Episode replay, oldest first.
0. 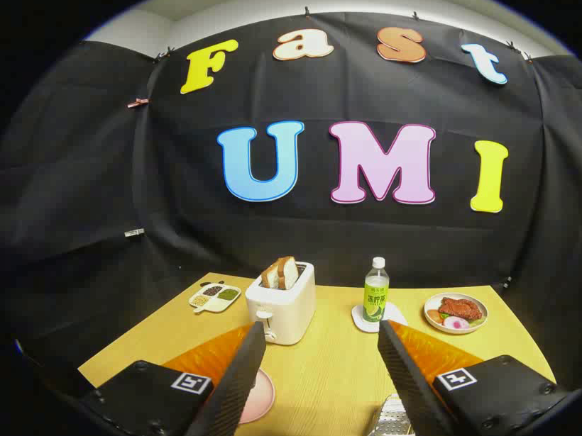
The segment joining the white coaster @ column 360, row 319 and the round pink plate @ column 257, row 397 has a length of 37 cm.
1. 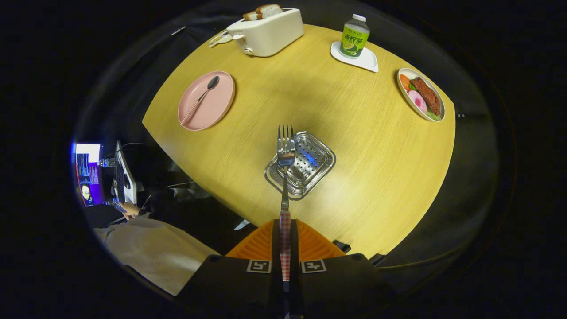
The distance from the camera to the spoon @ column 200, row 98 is 32 cm.
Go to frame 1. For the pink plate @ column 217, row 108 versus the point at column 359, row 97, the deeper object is the pink plate @ column 217, row 108.
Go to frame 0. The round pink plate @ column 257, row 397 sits 31 cm from the camera.
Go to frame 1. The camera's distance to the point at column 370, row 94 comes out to 27 cm.
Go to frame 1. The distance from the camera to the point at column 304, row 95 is 30 cm.
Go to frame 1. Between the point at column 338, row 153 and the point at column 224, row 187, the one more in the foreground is the point at column 338, row 153.
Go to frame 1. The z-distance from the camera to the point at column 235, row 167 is 32 cm.
